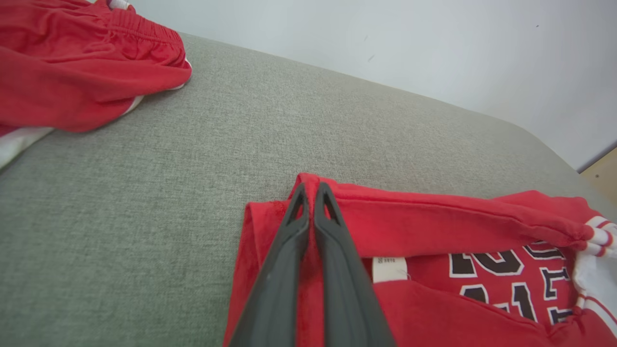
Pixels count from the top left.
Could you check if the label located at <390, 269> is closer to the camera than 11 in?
Yes
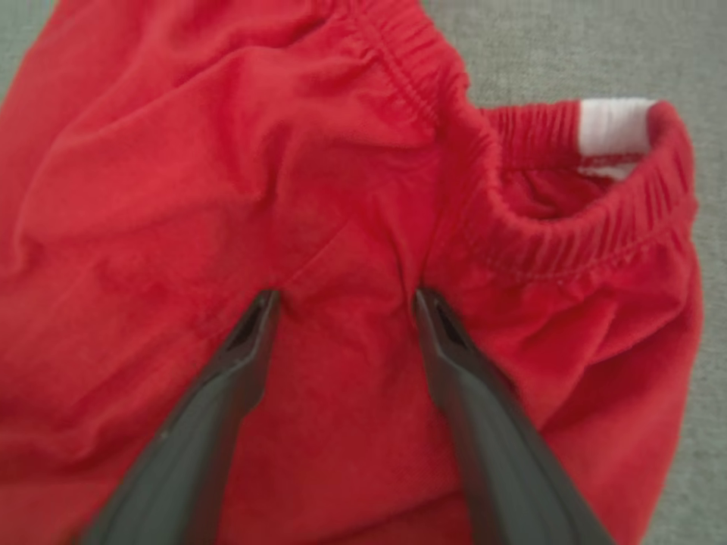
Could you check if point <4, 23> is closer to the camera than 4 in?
No
